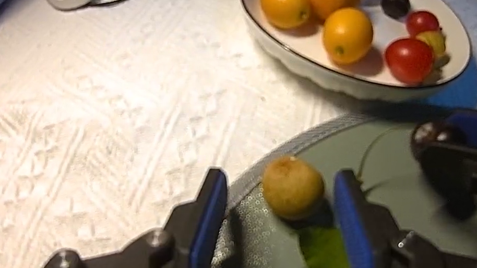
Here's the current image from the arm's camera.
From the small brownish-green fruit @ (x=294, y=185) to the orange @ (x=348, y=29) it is 10.6 cm.
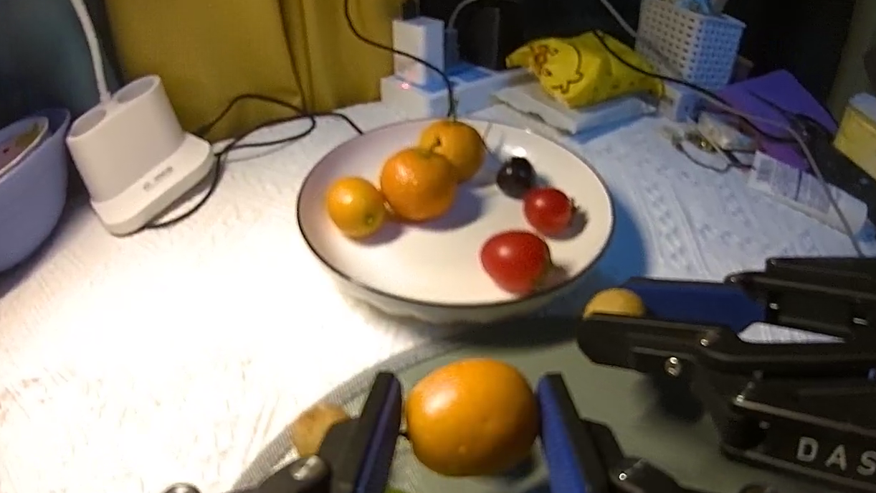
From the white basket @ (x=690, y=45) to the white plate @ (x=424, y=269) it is 38.3 cm.
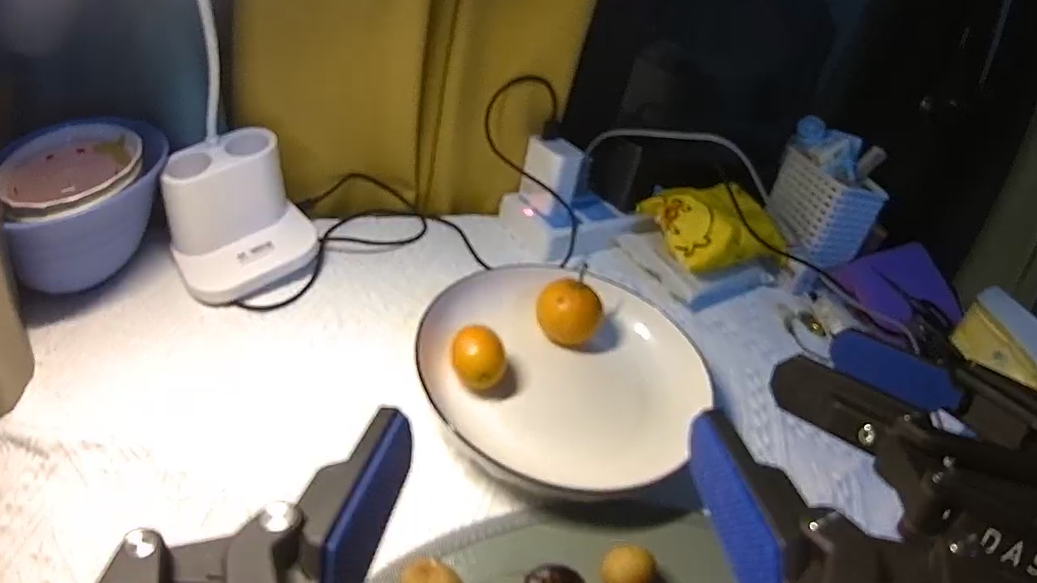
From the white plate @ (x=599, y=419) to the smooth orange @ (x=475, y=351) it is 8.4 cm.
